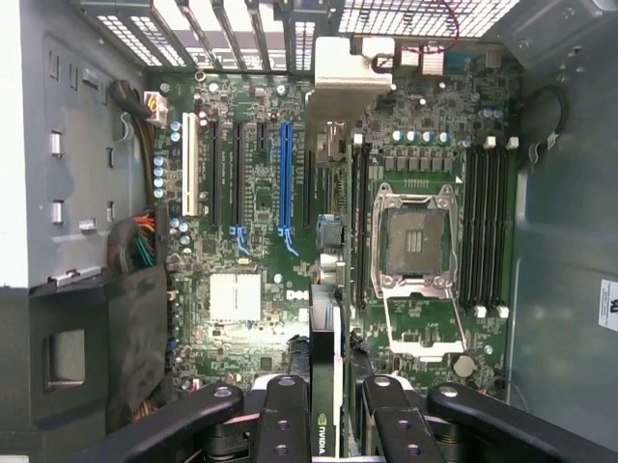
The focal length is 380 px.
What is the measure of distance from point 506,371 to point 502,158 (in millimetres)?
194

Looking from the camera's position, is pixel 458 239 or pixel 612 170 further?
pixel 458 239

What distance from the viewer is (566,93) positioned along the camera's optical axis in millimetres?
277

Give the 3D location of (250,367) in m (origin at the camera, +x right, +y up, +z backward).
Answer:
(-0.052, -0.120, -0.344)

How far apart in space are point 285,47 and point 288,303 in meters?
0.208

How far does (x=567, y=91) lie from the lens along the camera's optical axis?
276 millimetres

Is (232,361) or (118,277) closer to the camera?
(118,277)

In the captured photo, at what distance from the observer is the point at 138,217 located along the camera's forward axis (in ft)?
0.965

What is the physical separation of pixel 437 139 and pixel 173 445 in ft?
1.035

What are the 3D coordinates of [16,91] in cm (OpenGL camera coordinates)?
(-14.3, 7.1, -18.4)

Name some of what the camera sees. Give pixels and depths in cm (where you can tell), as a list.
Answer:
- gpu (325, 300)
- empty CPU socket (415, 236): 33.8 cm

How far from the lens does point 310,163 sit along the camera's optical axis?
330mm

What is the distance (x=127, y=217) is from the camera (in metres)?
0.299

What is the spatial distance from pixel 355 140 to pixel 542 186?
157mm

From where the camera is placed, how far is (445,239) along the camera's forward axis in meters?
0.339

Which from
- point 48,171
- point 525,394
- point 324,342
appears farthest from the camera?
point 525,394

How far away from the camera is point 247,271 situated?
0.337 metres

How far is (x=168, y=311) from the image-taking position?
0.338m
